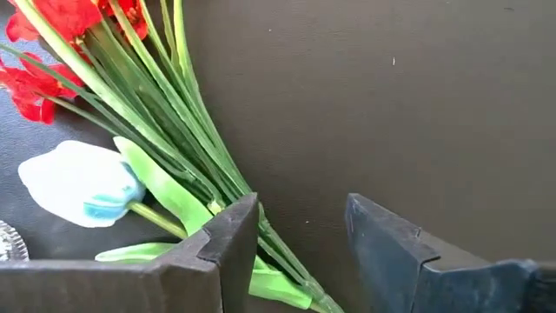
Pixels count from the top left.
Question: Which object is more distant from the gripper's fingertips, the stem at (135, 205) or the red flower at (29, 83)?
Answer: red flower

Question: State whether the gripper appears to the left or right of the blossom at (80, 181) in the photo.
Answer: right

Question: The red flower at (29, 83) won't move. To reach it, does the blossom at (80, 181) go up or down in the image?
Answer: up

